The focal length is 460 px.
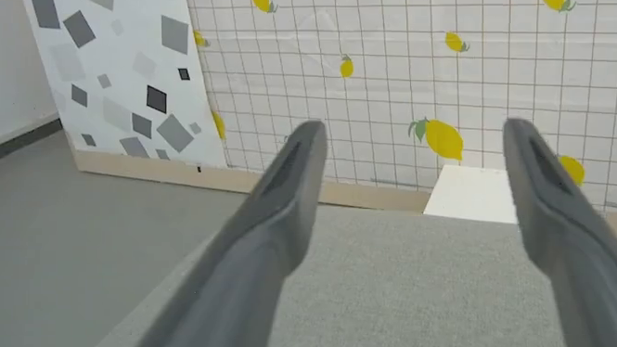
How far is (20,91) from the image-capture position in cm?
178.0

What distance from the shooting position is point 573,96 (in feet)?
2.565

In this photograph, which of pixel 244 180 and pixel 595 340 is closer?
pixel 595 340

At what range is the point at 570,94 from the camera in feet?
2.565

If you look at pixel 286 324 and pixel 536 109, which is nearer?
pixel 286 324

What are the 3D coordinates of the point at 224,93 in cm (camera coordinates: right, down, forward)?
(-20.4, -19.9, 115.5)

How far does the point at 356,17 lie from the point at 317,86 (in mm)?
191

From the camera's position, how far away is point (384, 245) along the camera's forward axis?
43.3 cm

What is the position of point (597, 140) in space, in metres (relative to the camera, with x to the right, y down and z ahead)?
(0.556, -0.057, 0.801)

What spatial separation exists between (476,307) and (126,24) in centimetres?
111.2

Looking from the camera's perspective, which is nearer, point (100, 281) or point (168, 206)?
point (100, 281)

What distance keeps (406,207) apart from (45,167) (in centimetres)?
121.7

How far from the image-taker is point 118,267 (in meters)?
1.110

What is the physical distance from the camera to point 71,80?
136.1cm

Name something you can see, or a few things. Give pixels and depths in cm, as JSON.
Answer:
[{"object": "lemon-patterned panel", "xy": [509, 55], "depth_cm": 79.8}]

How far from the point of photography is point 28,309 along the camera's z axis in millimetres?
1043

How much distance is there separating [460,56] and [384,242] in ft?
1.803

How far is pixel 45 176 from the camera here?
1.584 m
